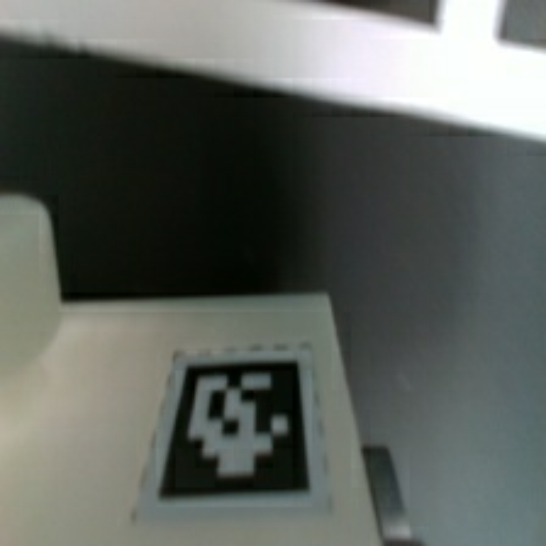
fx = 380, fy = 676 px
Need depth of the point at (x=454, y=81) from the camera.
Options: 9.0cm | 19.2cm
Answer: 9.0cm
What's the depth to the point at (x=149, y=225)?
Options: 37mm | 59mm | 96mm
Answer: 96mm
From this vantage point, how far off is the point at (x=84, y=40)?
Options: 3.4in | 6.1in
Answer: 3.4in
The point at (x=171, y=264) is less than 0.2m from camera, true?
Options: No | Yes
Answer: Yes
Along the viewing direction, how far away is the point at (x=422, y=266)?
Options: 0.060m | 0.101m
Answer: 0.101m
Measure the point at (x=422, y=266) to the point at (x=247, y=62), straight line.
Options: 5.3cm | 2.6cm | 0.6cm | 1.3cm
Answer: 5.3cm
